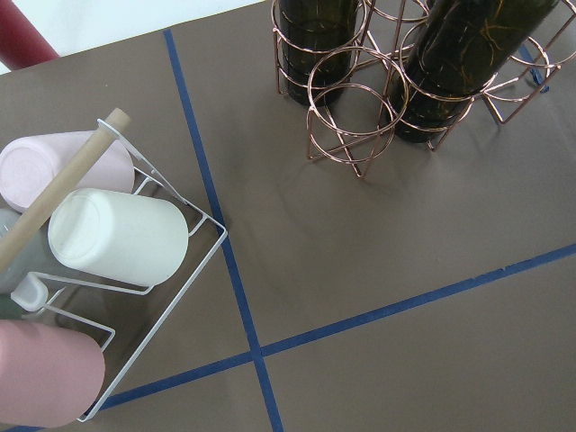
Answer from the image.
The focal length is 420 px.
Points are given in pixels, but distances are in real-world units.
The spot at x=322, y=215 to the spot at x=491, y=374, how far? Answer in a sentence.
The real-world distance between the spot at x=322, y=215 and the spot at x=491, y=374 is approximately 9.0 inches.
Measure how much further back the spot at x=149, y=375 is relative to the spot at x=142, y=268. Answer in a sentence.
The front-to-back separation from the spot at x=142, y=268 back to the spot at x=149, y=375 is 3.6 inches.
distance camera the spot at x=400, y=335
Answer in a sentence.
Relative to the camera, the spot at x=400, y=335 sits at a depth of 16.4 inches.
distance from camera to the spot at x=322, y=215? Answer in a sentence.
The spot at x=322, y=215 appears at a camera distance of 17.7 inches.
I'm wondering how far the spot at x=91, y=142 is from the spot at x=149, y=375. Answer in a sentence.
Taking depth into account, the spot at x=149, y=375 and the spot at x=91, y=142 are 9.5 inches apart.
Camera-to-spot at x=91, y=142 range? Answer in a sentence.
Seen from the camera, the spot at x=91, y=142 lies at a depth of 11.2 inches.
